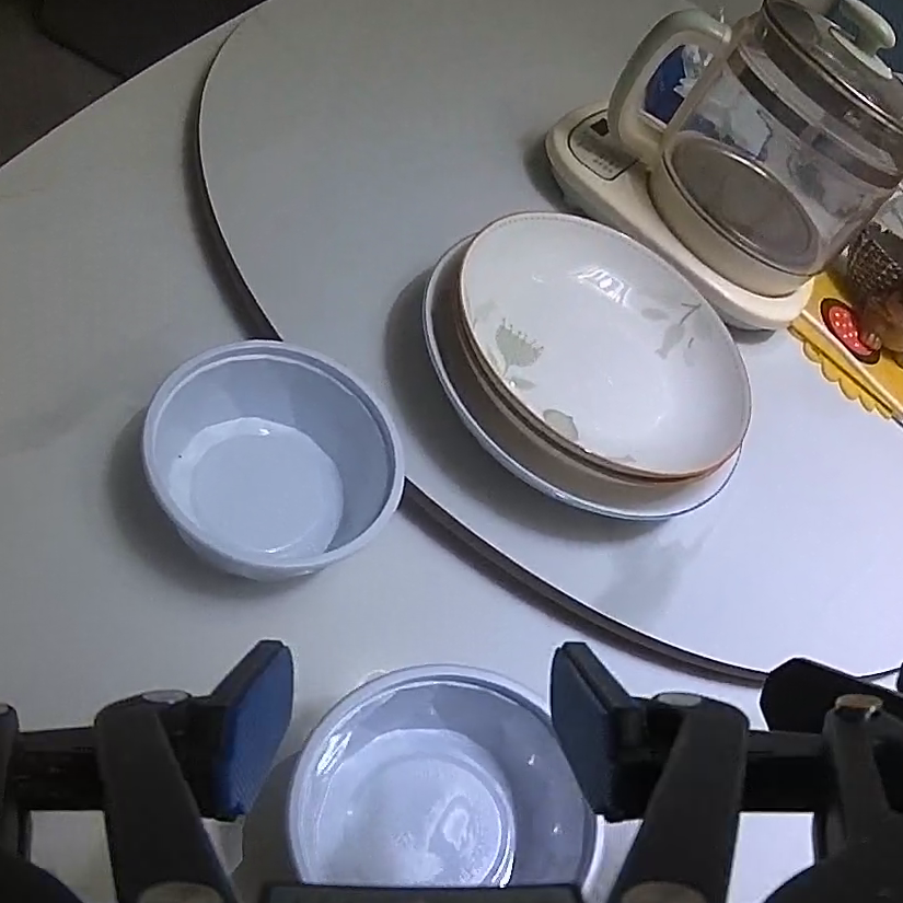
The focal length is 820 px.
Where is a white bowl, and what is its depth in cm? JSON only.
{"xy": [610, 352], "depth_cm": 47.8}
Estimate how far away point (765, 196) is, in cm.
49.8
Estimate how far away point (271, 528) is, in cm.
39.8
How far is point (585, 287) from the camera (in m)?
0.488
